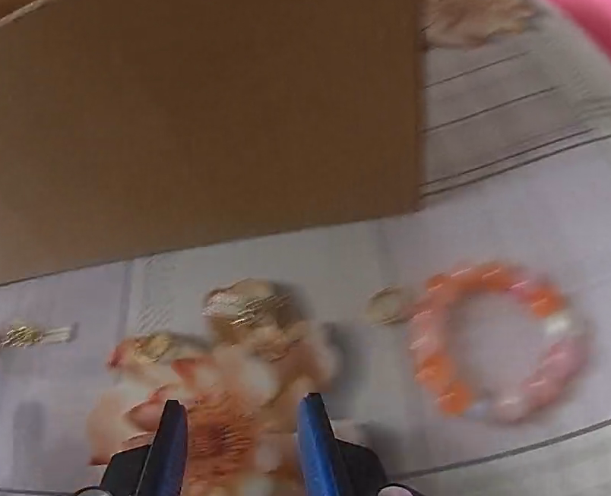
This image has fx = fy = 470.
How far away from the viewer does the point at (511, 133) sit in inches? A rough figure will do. 7 inches
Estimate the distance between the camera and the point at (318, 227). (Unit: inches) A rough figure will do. 7 inches
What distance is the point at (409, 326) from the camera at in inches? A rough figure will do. 6 inches
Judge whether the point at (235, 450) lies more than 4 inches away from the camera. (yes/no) yes
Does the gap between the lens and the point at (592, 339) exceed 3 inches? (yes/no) yes
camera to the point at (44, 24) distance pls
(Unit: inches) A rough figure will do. 4 inches
